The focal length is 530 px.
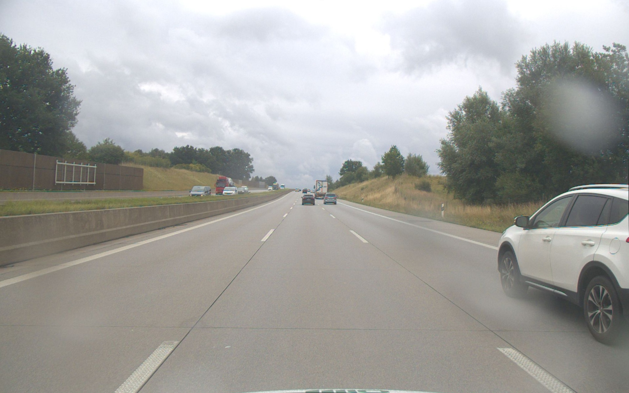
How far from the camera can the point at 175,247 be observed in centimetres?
1526

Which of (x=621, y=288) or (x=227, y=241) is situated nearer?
(x=621, y=288)

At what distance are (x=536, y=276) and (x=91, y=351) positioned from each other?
19.1 feet

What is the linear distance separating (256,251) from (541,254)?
8556 mm

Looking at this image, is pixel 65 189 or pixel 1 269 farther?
pixel 65 189

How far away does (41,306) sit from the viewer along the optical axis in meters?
7.01

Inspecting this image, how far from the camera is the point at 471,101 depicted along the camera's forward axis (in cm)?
5829

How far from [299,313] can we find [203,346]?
1844 millimetres

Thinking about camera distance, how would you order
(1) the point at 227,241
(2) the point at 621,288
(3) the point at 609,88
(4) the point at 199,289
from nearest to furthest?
1. (2) the point at 621,288
2. (4) the point at 199,289
3. (1) the point at 227,241
4. (3) the point at 609,88

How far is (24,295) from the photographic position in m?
7.78

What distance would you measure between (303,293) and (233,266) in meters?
3.36

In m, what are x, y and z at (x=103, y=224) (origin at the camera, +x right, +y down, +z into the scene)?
(-6.85, 0.94, 16.75)

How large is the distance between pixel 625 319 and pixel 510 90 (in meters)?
44.5

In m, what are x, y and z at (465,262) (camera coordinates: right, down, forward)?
(3.50, 1.57, 12.67)

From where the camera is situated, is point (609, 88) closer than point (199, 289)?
No

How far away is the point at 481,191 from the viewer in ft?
183

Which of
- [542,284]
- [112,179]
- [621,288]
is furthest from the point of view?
[112,179]

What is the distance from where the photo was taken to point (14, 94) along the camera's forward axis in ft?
176

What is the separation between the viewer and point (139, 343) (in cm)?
540

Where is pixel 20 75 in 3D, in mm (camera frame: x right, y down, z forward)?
(-31762, -11935, 56215)

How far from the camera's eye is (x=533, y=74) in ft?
152

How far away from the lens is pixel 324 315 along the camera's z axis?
22.2 feet

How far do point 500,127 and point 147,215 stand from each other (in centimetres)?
4240
